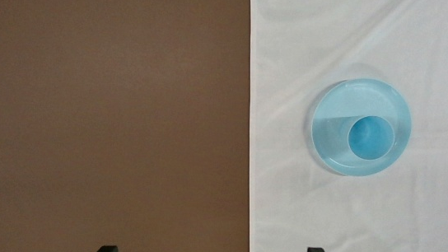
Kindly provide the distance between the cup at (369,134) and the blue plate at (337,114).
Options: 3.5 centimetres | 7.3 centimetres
7.3 centimetres
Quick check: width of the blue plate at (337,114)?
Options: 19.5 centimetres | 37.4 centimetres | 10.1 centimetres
19.5 centimetres
